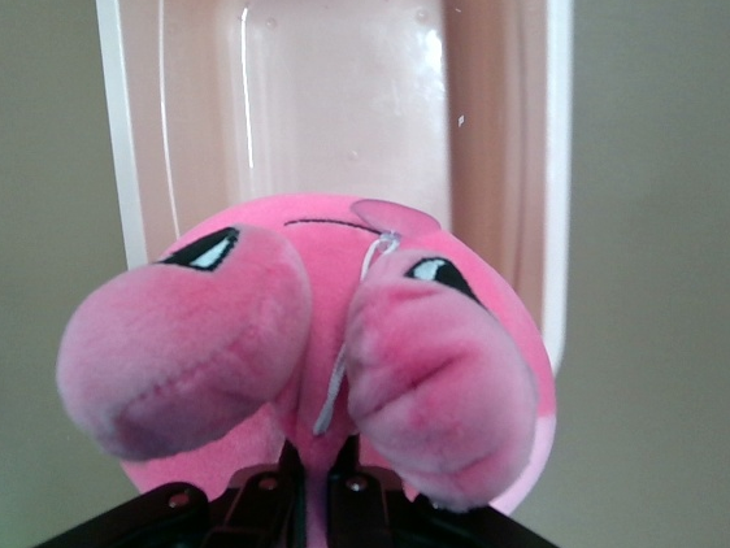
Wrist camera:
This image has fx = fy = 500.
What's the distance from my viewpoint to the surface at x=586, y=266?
approx. 41.1 cm
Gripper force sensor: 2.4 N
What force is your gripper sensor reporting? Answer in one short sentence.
The gripper force sensor reads 2.4 N.
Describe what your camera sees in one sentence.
A black gripper is pinching a pink plush toy with embroidered eyes in front of an empty pale plastic tub on a plain grey-green surface.
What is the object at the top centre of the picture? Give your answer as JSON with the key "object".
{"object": "plastic tub"}
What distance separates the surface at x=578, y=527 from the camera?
approx. 45.7 cm
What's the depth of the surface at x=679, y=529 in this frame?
approx. 45.5 cm
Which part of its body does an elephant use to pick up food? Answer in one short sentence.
An elephant picks up food with its trunk.
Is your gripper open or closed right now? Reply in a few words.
Closed on something
